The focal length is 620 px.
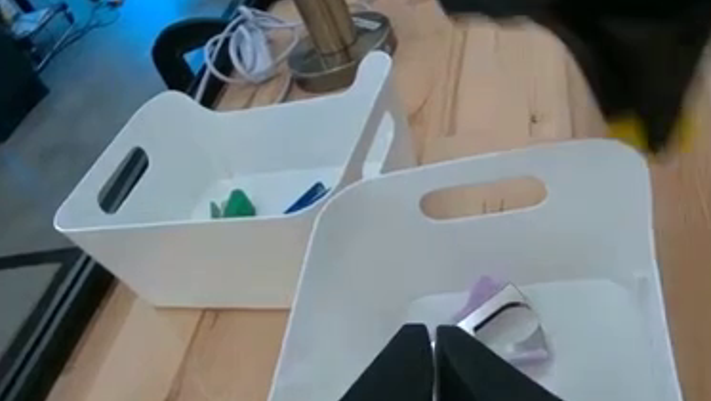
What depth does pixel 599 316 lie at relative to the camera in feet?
0.90

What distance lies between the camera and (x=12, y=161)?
2.97m

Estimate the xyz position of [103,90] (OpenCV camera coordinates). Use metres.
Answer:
(-1.268, -0.548, 3.199)

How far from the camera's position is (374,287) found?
0.973 feet

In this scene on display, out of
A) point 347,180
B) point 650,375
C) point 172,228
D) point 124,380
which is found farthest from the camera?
point 124,380

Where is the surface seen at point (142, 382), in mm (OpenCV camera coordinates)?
(-125, 107, 358)

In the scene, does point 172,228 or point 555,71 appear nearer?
point 172,228

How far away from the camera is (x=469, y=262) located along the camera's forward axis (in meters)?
0.29

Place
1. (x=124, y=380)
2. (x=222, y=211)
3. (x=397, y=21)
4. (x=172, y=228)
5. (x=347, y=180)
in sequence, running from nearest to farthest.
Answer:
(x=347, y=180) < (x=172, y=228) < (x=124, y=380) < (x=222, y=211) < (x=397, y=21)

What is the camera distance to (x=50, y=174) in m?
2.70

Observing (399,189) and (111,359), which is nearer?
(399,189)

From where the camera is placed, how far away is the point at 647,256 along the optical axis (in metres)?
0.23

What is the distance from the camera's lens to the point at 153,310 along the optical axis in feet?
1.32

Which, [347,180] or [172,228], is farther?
[172,228]

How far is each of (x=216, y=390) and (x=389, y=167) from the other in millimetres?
155

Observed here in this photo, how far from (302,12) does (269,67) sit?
7.2 centimetres

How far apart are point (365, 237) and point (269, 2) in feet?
1.70

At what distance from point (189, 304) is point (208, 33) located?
1.151 feet

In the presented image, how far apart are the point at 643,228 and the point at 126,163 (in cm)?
33.1

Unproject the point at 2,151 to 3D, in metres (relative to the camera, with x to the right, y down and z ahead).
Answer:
(-1.729, -0.234, 3.097)

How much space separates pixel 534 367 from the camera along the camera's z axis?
269mm

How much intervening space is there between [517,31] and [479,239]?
0.862 ft

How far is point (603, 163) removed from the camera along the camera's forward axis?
9.55 inches
